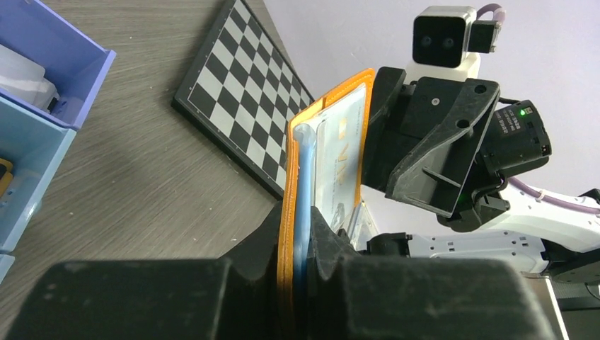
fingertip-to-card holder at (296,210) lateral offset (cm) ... 0.2 right
